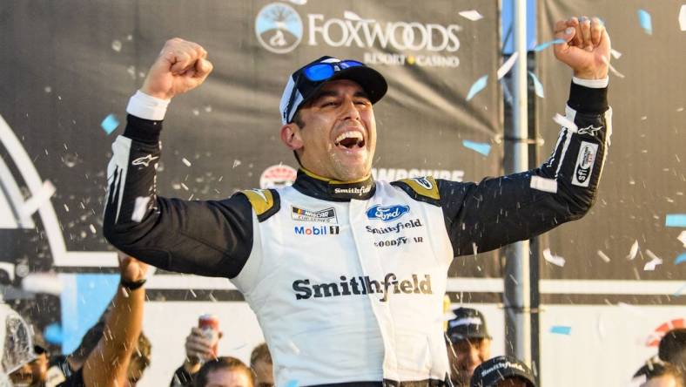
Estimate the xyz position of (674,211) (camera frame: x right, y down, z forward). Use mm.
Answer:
(1790, 96, 5422)

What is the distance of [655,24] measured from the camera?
553 cm

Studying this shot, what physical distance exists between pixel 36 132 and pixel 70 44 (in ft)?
1.50

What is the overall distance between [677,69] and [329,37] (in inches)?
76.9

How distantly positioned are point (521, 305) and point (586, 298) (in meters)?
0.38

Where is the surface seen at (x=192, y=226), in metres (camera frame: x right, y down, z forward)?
(-0.41, 0.09, 2.71)

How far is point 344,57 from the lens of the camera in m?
5.12

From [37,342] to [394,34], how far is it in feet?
7.66

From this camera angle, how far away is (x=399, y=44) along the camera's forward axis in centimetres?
522

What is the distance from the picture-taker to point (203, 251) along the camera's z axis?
273 centimetres

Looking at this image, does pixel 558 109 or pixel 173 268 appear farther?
pixel 558 109

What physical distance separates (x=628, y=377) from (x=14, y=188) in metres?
3.23

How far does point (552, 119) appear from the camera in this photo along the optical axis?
17.4 ft

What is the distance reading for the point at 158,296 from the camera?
484 cm

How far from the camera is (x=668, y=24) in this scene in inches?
219

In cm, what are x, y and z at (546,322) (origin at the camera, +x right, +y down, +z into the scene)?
(104, 66, 515)

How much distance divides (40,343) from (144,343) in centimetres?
47

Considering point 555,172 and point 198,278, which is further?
point 198,278

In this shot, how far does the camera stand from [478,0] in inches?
208

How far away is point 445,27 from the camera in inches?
207

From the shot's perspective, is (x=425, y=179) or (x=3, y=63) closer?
(x=425, y=179)
